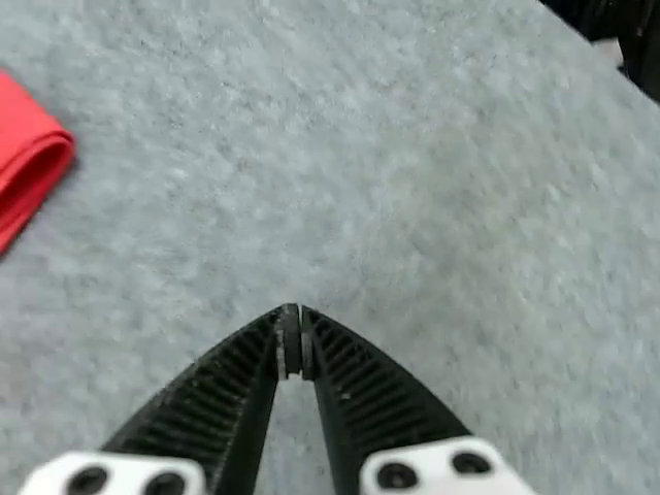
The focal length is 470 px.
The difference in camera distance, the spot at (417, 373) minus the spot at (52, 135), is 4.1 cm.
Between the spot at (356, 263) and the spot at (539, 278), the distance is 8.7 cm.
Seen from the camera, the spot at (492, 213) lies at a depth of 20.9 cm.
Straight-line distance, the spot at (224, 279) to the spot at (417, 373): 8.6 cm.
The Euclidean distance from the spot at (492, 213) to the spot at (52, 135) measures 17.3 cm.
